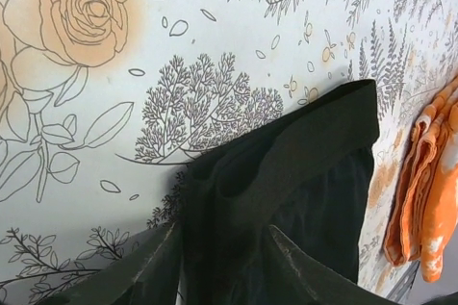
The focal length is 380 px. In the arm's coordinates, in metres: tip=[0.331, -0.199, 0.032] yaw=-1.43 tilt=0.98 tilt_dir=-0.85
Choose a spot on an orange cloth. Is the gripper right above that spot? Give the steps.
Orange cloth: at (447, 129)
Where the gripper would land: (219, 231)
Error right in the image ~ 0.368 m
Error up in the image ~ -0.029 m (measured in the arm's xy plane; from this camera angle, the point appears above the landing spot)
Image right, in the arm's axes = (cos(yaw), sin(yaw)) = (cos(-1.43), sin(-1.43)) = (0.140, -0.990)
Image up, in the arm's axes = (-sin(yaw), cos(yaw)) = (0.990, 0.140)
Move = error right * image right + error up * image up = 0.368 * (0.140, -0.990) + (-0.029) * (0.990, 0.140) = (0.023, -0.368) m
New position = tip + move = (0.331, -0.199) + (0.023, -0.368) = (0.354, -0.567) m
Distance to move = sqrt(0.023**2 + (-0.368)**2) = 0.369 m
Lined up (within 0.02 m)? 0.369 >= 0.02, so no
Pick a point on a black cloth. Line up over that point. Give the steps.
Black cloth: at (295, 175)
Where the gripper would land: (219, 231)
Error right in the image ~ 0.061 m
Error up in the image ~ 0.004 m
Image right, in the arm's axes = (cos(yaw), sin(yaw)) = (cos(-1.43), sin(-1.43)) = (0.140, -0.990)
Image up, in the arm's axes = (-sin(yaw), cos(yaw)) = (0.990, 0.140)
Move = error right * image right + error up * image up = 0.061 * (0.140, -0.990) + 0.004 * (0.990, 0.140) = (0.013, -0.060) m
New position = tip + move = (0.331, -0.199) + (0.013, -0.060) = (0.344, -0.259) m
Distance to move = sqrt(0.013**2 + (-0.060)**2) = 0.061 m
Already lined up (within 0.02 m)? 0.061 >= 0.02, so no
